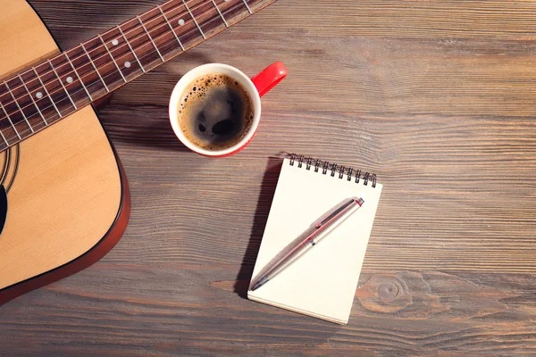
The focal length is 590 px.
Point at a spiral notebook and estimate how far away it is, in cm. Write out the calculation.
Pixel: (331, 254)
Edges: (305, 313), (328, 163)
Apparent size = √((328 - 305)² + (313 - 163)²) = 152 px
Actual size ≈ 14.6 cm
Depth = focal length × actual size / apparent size = 590 × 14.6 / 152 = 56.7 cm
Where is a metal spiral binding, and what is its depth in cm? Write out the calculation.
Pixel: (334, 170)
Edges: (290, 158), (375, 180)
Apparent size = √((375 - 290)² + (180 - 158)²) = 88 px
Actual size ≈ 8.5 cm
Depth = focal length × actual size / apparent size = 590 × 8.5 / 88 = 57.0 cm
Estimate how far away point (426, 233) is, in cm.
57.9
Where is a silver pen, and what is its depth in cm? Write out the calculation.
Pixel: (312, 239)
Edges: (251, 290), (362, 198)
Apparent size = √((362 - 251)² + (290 - 198)²) = 144 px
Actual size ≈ 13.7 cm
Depth = focal length × actual size / apparent size = 590 × 13.7 / 144 = 56.1 cm
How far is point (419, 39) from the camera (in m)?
0.582
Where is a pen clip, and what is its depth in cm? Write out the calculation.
Pixel: (334, 213)
Edges: (315, 228), (354, 199)
Apparent size = √((354 - 315)² + (228 - 199)²) = 49 px
Actual size ≈ 4.6 cm
Depth = focal length × actual size / apparent size = 590 × 4.6 / 49 = 55.4 cm
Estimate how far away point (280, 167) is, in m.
0.582
